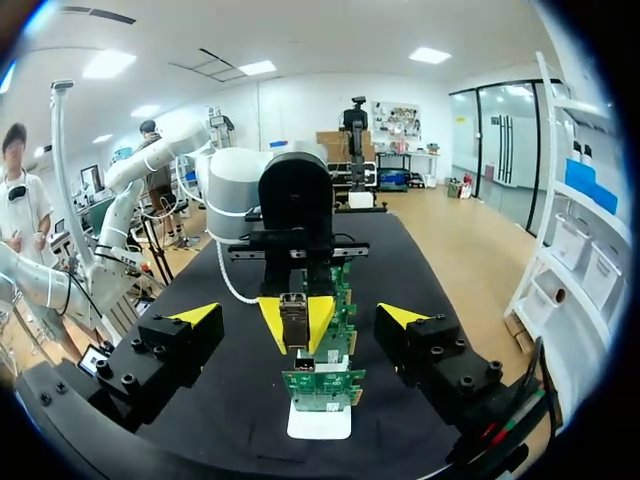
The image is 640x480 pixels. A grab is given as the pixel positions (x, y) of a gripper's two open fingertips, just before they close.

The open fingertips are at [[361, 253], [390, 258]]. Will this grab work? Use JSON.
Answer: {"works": false, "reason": "misses"}

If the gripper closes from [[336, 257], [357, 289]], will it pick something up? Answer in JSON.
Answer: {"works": true}

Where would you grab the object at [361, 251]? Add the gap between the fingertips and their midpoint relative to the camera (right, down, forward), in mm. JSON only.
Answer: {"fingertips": [[353, 261], [360, 280]], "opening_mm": 34, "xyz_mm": [50, 37, 206]}

